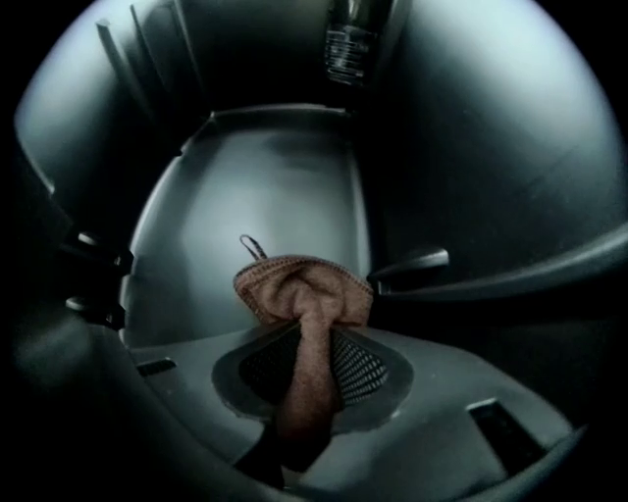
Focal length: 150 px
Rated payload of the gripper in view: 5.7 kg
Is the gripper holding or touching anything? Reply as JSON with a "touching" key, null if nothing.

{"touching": "cloth"}

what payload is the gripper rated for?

5.7 kg

How much distance separates the camera from the pinkish-brown cloth near <306, 289>?

about 4 in

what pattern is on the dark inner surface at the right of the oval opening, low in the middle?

It has a mesh-like grid pattern.

camera to the spot at <292, 289> distance pls

about 4 in

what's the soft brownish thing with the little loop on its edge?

a cloth

